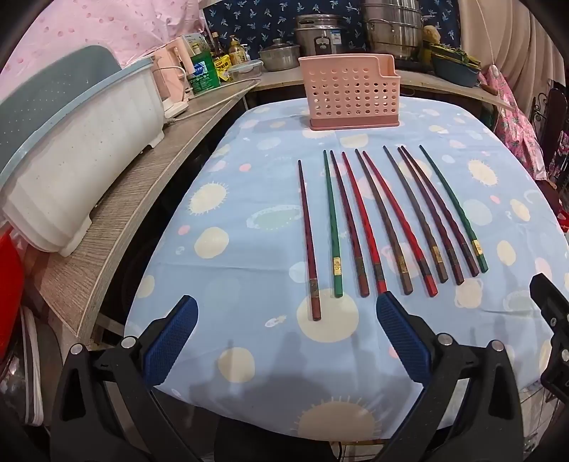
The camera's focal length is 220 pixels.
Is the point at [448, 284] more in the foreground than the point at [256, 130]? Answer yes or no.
yes
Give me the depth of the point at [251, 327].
about 7.3 inches
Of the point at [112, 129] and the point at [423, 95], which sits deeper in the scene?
the point at [423, 95]
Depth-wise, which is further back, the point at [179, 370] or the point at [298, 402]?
the point at [179, 370]
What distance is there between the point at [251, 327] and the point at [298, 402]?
about 3.2 inches
